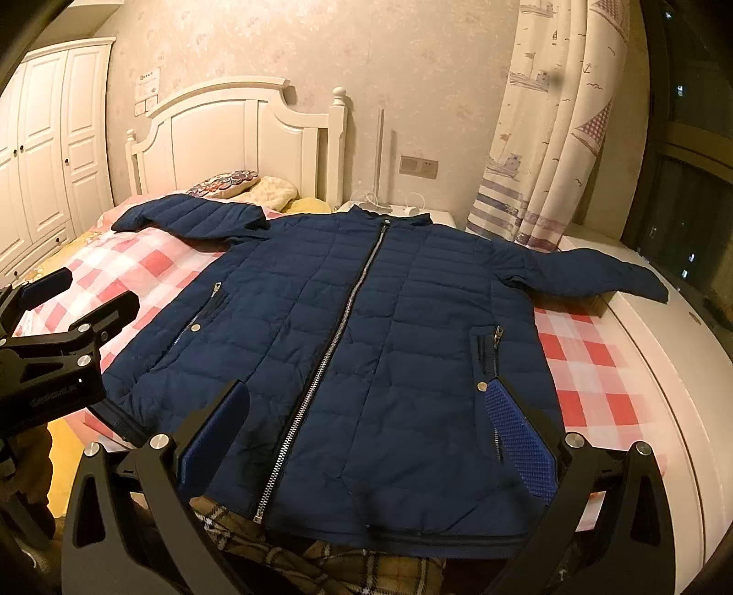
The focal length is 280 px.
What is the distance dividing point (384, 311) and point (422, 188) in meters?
1.075

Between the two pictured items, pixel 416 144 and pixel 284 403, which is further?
pixel 416 144

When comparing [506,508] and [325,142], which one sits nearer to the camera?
[506,508]

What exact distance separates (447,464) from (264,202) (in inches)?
44.65

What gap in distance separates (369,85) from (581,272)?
1.152 meters

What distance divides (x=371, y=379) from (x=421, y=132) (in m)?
1.205

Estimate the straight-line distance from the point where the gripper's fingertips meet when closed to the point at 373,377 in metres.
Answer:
0.144

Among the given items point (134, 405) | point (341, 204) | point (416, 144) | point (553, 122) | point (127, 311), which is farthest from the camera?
point (341, 204)

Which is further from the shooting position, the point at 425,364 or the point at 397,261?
the point at 397,261

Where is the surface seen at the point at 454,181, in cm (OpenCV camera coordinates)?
(40.2, -57.2, 120.3)

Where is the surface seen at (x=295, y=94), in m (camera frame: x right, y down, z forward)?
(-0.347, -0.989, 1.051)

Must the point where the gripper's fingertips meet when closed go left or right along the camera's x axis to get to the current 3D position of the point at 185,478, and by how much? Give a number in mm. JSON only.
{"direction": "left", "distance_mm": 53}

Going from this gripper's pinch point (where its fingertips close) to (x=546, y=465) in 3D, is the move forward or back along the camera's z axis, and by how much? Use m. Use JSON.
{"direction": "back", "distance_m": 0.070}

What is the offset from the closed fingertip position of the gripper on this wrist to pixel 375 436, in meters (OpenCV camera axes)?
(0.004, 0.073, 0.087)

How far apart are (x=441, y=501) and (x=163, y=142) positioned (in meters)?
1.977

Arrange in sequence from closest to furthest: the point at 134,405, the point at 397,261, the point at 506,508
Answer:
the point at 506,508 → the point at 134,405 → the point at 397,261

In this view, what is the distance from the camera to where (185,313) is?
0.326 m

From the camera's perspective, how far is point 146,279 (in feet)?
1.269

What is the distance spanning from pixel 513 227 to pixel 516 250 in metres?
0.418

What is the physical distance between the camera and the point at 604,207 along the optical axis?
0.672 metres

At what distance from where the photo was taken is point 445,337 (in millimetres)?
322

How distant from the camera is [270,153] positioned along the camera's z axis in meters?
1.200

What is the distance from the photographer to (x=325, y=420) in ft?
0.741

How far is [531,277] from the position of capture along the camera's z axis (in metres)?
0.425

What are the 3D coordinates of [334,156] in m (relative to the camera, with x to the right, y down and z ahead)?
(-0.156, -0.667, 1.168)

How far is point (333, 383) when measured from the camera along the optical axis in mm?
260

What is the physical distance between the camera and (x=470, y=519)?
0.154 metres
